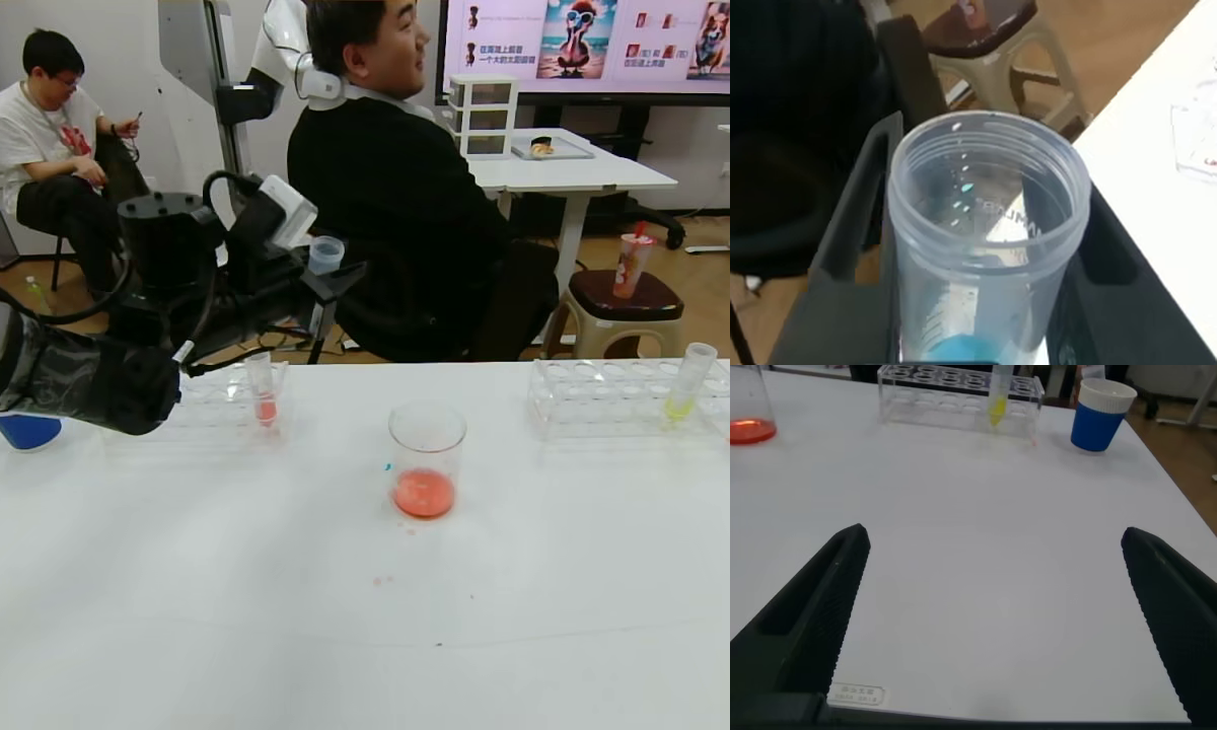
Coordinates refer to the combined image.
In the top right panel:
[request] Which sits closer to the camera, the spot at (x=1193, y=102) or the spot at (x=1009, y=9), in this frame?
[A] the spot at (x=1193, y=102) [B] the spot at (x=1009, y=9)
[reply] [A] the spot at (x=1193, y=102)
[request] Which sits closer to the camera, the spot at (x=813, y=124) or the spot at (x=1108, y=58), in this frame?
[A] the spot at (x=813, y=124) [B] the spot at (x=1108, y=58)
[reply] [A] the spot at (x=813, y=124)
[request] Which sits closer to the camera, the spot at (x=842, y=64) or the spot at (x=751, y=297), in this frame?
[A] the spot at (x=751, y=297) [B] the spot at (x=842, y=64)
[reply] [B] the spot at (x=842, y=64)
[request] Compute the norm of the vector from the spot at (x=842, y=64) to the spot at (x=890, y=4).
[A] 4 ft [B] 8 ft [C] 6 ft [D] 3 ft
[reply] [B] 8 ft
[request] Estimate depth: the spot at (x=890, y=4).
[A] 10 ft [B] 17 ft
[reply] [A] 10 ft
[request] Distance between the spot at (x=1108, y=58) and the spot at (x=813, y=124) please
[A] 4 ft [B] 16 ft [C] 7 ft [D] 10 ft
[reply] [A] 4 ft
